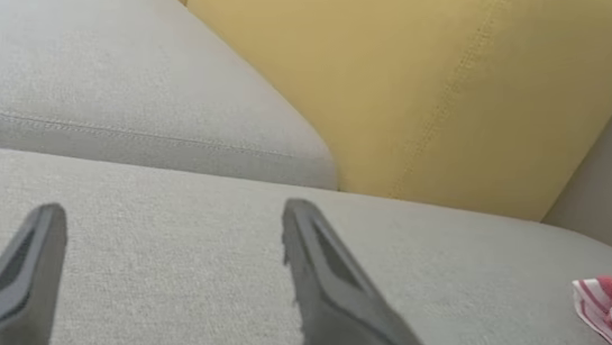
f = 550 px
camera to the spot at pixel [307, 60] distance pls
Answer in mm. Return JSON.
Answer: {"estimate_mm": 985}
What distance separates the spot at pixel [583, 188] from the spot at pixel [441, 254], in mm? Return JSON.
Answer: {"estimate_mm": 497}
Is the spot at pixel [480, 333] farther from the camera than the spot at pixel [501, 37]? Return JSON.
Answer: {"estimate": false}
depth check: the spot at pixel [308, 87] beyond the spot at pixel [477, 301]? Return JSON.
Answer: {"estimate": true}
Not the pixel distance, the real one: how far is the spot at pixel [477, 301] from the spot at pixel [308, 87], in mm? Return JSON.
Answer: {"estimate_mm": 591}
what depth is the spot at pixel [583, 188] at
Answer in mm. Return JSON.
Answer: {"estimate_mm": 913}
